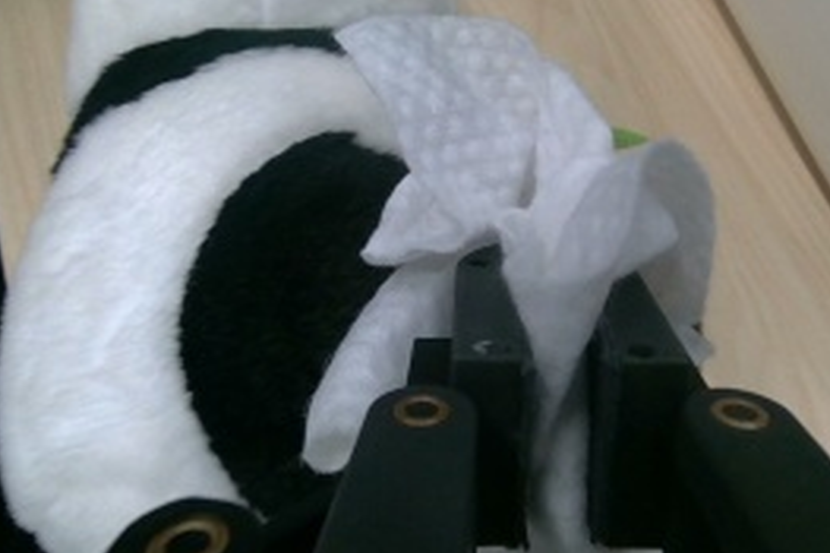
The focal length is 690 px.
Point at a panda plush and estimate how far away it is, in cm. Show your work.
Position in the image: (263, 213)
Endpoints: (26, 244), (705, 244)
Size in the image = 705 − 26 = 679 px
Actual size ≈ 13.5 cm
Depth = focal length × actual size ÷ size in the image = 690 × 13.5 ÷ 679 = 13.7 cm
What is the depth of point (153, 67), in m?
0.158
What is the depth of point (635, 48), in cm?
30.7
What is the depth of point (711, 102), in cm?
29.5
